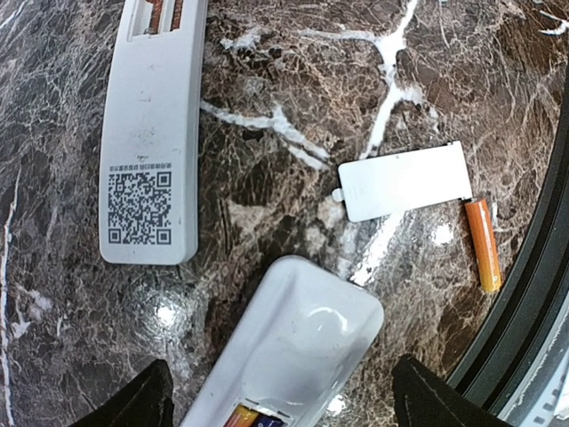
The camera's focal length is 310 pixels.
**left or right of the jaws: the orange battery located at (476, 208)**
Confirmed: right.

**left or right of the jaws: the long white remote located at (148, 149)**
Confirmed: left.

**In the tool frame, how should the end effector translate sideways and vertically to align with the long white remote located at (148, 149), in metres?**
Move the gripper 0.048 metres left and 0.068 metres up.

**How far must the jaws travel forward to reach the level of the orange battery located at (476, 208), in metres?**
Roughly 0.043 metres ahead of the tips.

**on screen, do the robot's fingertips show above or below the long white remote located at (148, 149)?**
The robot's fingertips appear below the long white remote located at (148, 149) in the photo.

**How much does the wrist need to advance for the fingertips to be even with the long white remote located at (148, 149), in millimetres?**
Estimated 37 millimetres.

